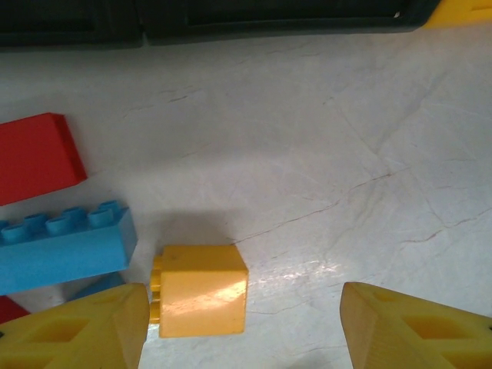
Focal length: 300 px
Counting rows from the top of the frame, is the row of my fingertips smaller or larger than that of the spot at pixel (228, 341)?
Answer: smaller
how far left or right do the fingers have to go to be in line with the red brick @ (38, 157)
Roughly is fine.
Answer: left 85 mm
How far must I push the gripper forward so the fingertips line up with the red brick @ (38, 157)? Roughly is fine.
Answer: roughly 49 mm
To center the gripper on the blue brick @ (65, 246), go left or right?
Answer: left
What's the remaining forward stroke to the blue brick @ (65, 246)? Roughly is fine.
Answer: roughly 27 mm
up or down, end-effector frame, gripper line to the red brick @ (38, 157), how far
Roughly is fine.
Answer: up 28 mm
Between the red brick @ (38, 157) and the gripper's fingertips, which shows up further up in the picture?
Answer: the red brick @ (38, 157)
